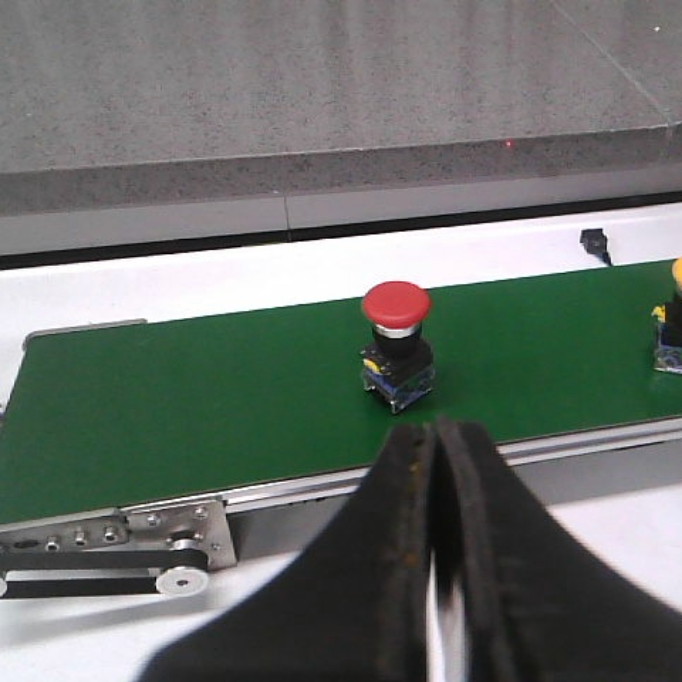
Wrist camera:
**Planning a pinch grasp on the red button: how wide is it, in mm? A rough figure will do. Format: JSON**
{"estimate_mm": 37}

